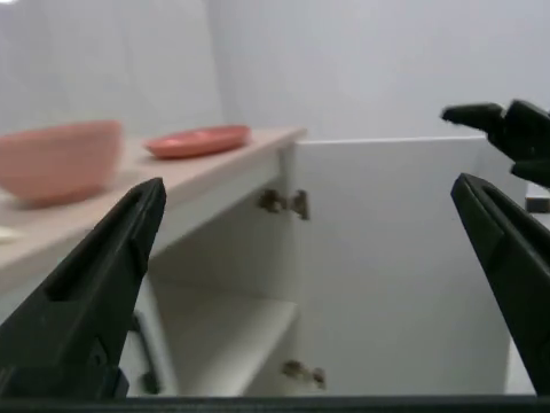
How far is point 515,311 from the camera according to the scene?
94 millimetres

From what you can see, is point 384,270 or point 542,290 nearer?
point 542,290

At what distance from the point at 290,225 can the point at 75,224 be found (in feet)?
1.453

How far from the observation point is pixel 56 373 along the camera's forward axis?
0.066 metres

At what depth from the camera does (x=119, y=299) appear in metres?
0.094

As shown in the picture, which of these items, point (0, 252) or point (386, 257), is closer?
point (0, 252)

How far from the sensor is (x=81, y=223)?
36.8cm

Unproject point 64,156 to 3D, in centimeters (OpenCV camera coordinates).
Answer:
(-21.3, -5.0, 38.7)

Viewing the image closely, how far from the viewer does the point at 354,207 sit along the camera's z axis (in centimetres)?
69.9

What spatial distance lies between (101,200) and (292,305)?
0.493 metres

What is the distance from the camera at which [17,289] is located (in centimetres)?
30.9

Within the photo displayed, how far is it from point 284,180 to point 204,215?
9.28 inches

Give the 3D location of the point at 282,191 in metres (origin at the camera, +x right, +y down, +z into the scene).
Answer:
(0.013, -0.029, 0.731)

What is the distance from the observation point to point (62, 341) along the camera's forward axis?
0.229 feet

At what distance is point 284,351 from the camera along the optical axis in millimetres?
767

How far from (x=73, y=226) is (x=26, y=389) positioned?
1.097 feet

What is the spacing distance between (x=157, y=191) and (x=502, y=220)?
0.338ft

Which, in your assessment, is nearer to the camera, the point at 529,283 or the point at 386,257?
the point at 529,283

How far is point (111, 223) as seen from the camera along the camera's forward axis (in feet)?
0.342

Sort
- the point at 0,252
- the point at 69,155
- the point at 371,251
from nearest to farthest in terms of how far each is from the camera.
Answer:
1. the point at 0,252
2. the point at 69,155
3. the point at 371,251

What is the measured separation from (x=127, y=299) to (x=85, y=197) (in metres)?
0.387

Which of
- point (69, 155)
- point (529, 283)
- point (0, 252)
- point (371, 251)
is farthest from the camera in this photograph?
point (371, 251)

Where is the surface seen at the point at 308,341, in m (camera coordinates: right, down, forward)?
(0.073, 0.296, 0.822)
